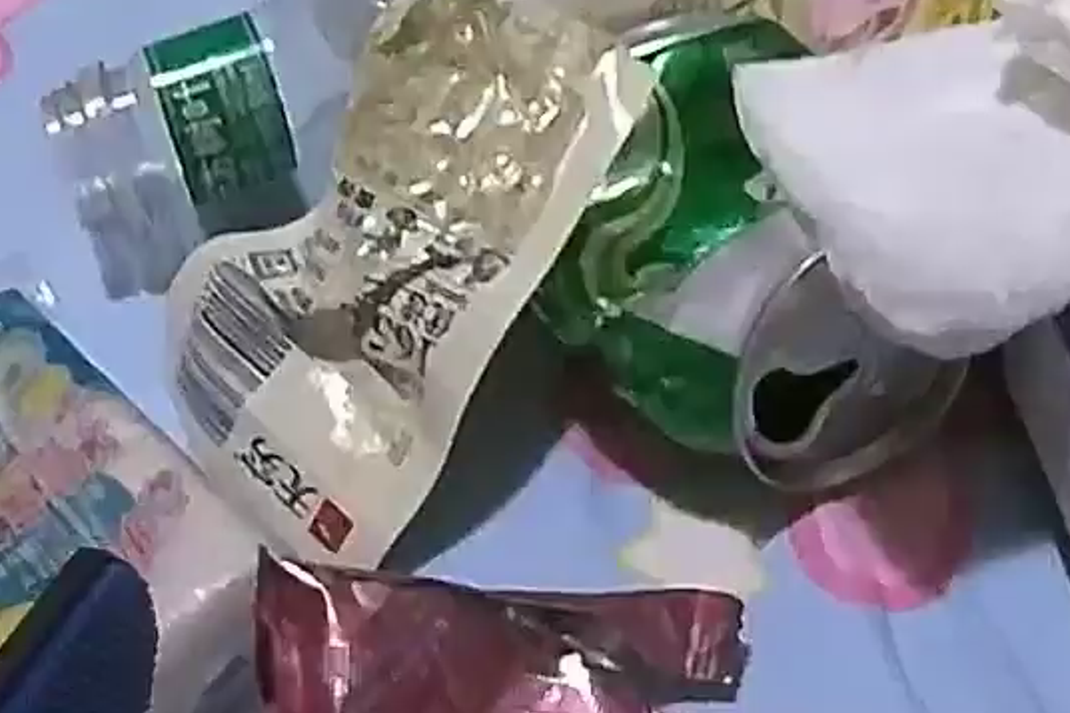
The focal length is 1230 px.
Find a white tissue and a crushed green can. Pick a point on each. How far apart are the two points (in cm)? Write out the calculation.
White tissue: at (1025, 162), depth ~ 22.7 cm
Crushed green can: at (691, 280), depth ~ 22.4 cm
Gap across the image ~ 6.8 cm
Depth gap = 22.7 - 22.4 = 0.3 cm
Straight-line distance = sqrt(gap across the image**2 + depth gap**2) = sqrt(6.8**2 + 0.3**2) = 6.8 cm
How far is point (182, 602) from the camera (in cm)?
18.7
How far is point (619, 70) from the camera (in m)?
0.25
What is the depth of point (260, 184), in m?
0.28
